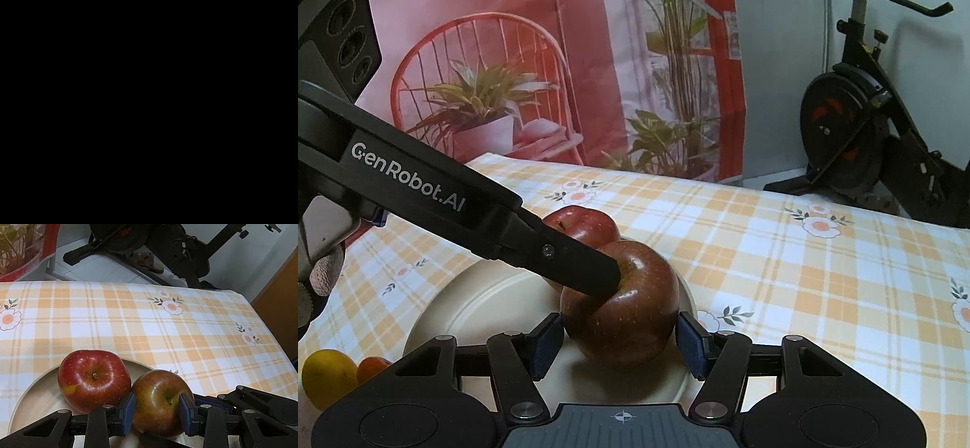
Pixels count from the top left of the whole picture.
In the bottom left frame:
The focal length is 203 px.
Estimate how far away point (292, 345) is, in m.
0.718
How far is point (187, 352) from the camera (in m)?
0.303
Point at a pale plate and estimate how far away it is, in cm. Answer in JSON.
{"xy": [33, 399], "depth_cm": 16.4}
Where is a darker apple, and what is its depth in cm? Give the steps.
Pixel: (160, 402)
Edges: (153, 433), (167, 370)
Span in the image = sqrt((167 - 153)**2 + (433 - 370)**2) = 65 px
Actual span ~ 5.3 cm
Distance from the camera = focal length * actual span / span in the image = 203 * 5.3 / 65 = 16.6 cm
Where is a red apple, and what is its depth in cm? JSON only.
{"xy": [94, 380], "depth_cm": 16.0}
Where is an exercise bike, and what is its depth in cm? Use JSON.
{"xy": [160, 225], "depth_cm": 97.4}
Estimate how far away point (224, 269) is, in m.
1.209
